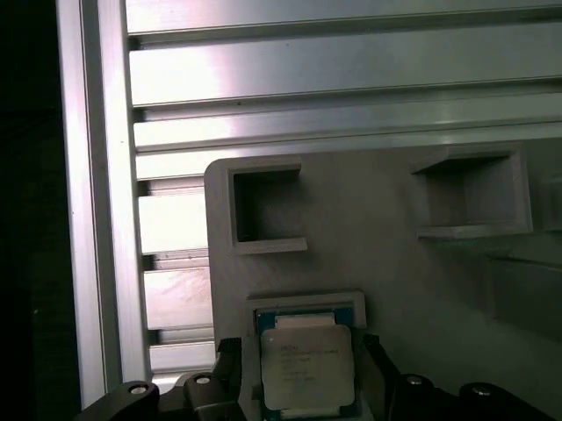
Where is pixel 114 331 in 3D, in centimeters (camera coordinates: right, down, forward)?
(-8.8, 6.3, 18.5)

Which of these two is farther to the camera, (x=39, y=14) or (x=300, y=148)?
(x=39, y=14)

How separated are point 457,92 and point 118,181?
0.19 m

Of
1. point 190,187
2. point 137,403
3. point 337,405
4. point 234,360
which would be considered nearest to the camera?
point 137,403

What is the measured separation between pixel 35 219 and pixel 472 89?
3.836 ft

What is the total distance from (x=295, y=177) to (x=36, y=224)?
3.653 feet

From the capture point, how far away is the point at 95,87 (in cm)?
18.8

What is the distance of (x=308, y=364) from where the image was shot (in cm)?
16.2

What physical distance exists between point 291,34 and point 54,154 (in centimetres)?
107.1

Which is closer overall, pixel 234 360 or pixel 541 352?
pixel 234 360

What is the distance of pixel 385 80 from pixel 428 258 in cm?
9.8

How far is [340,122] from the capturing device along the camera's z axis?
18.9 centimetres

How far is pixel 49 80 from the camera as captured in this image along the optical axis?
1017mm

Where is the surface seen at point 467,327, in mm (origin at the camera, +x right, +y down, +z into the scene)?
(98, 59, 179)

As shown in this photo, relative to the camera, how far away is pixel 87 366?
182 mm

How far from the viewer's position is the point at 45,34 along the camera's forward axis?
1017mm

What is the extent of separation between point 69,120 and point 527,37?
25.5 centimetres

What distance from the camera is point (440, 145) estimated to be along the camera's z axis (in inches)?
7.23

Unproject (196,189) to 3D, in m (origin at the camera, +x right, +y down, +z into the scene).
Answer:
(-0.045, -0.014, 0.188)

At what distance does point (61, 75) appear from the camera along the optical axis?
188 mm

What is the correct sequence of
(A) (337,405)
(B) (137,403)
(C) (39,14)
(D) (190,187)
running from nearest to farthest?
(B) (137,403) < (A) (337,405) < (D) (190,187) < (C) (39,14)

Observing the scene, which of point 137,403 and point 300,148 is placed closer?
point 137,403

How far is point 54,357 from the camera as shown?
99.7 centimetres
